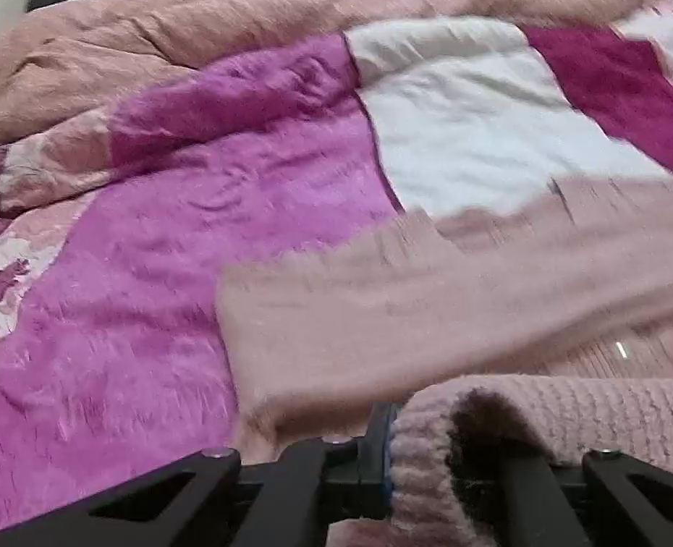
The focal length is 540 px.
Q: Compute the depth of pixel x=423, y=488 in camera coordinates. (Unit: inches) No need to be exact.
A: 4
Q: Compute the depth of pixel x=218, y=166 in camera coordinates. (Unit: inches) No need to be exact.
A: 28
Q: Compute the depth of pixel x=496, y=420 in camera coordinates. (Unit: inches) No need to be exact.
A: 4
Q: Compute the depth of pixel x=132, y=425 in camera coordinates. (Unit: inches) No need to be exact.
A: 13
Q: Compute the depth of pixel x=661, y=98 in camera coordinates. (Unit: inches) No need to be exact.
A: 25
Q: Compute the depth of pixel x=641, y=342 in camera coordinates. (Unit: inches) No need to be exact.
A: 11
